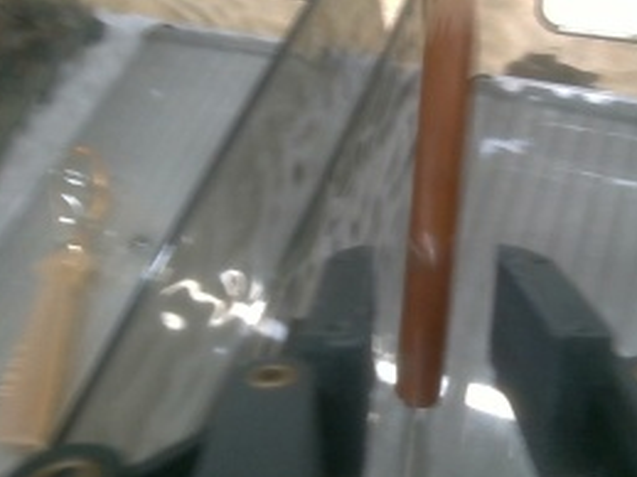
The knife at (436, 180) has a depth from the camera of 8.1 centimetres.
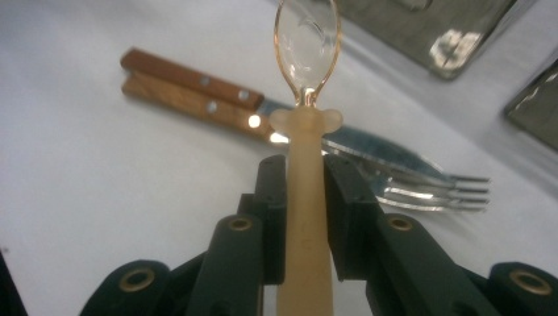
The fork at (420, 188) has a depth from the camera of 14.3 centimetres.
